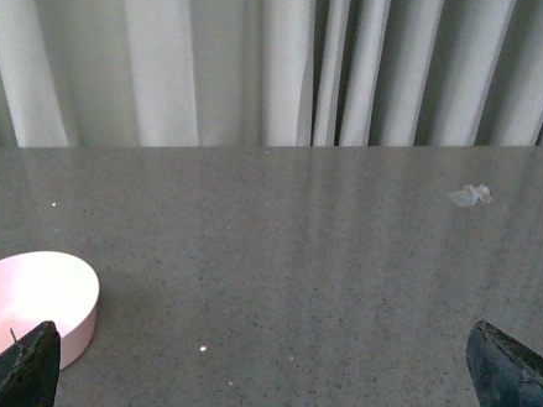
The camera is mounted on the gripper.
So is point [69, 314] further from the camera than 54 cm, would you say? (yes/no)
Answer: No
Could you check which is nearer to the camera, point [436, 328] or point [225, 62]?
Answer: Point [436, 328]
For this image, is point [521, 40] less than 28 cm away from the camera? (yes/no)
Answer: No
